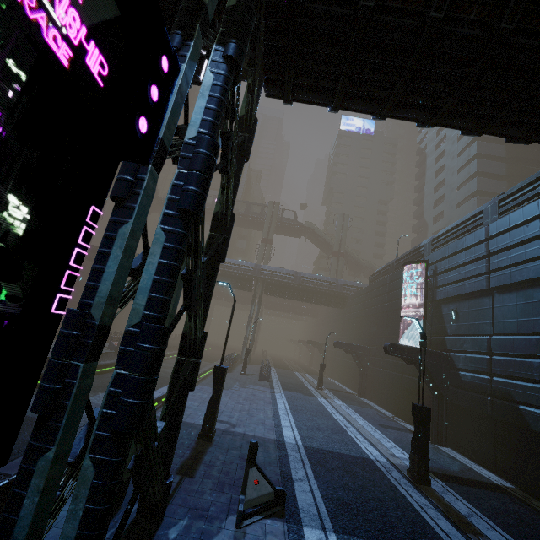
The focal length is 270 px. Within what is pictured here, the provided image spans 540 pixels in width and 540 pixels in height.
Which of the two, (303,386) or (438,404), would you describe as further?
(303,386)

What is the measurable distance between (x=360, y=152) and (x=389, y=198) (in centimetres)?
1547

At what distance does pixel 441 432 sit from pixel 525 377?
594cm

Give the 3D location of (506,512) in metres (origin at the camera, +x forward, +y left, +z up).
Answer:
(8.45, -7.40, -7.59)

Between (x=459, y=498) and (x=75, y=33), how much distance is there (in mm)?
13534

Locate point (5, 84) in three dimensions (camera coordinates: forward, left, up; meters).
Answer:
(1.21, 1.19, 0.83)

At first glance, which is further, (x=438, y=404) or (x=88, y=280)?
(x=438, y=404)

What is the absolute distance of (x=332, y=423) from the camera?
1487 centimetres

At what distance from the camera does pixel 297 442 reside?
36.2 feet

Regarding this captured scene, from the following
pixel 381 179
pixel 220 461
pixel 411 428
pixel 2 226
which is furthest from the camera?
pixel 381 179

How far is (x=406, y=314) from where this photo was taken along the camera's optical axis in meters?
20.7

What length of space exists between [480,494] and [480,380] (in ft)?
17.6

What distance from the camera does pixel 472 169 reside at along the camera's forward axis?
128 ft

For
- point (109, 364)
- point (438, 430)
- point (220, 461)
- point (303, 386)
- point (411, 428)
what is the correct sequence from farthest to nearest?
point (303, 386) → point (109, 364) → point (411, 428) → point (438, 430) → point (220, 461)

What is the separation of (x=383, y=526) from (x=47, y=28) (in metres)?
9.84

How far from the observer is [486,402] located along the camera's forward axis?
41.6ft

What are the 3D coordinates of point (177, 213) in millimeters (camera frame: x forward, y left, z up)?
(4031, 1379, 850)

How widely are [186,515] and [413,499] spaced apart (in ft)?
22.2

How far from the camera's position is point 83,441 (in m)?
4.22

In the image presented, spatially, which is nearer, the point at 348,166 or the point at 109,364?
the point at 109,364

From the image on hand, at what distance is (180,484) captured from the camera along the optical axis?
6633mm

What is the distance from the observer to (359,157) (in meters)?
74.1

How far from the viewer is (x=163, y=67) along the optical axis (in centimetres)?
227
